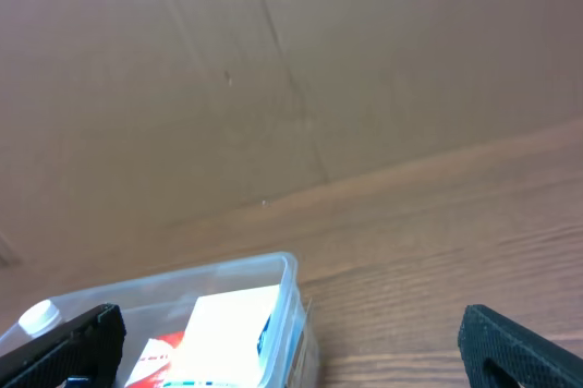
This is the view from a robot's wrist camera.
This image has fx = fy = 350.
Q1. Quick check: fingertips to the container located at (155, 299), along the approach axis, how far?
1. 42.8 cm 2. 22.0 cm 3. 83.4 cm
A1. 2.

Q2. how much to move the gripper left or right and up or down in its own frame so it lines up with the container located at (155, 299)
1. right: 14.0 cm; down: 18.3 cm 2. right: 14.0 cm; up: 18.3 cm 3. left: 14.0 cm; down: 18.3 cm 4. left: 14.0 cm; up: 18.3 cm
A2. 3.

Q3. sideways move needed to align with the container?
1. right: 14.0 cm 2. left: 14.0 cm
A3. 2.

